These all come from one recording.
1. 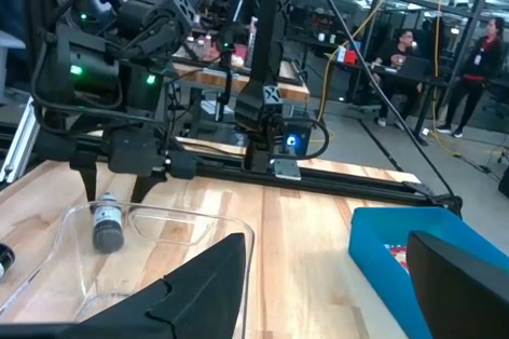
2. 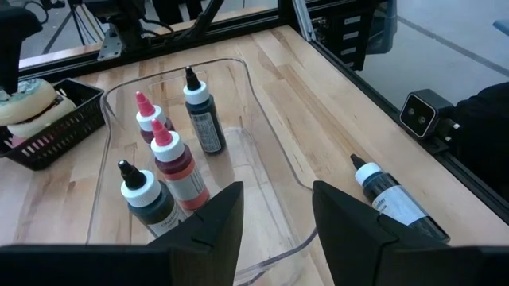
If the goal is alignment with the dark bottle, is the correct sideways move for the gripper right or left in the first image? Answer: Left
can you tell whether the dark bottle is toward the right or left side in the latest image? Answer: Left
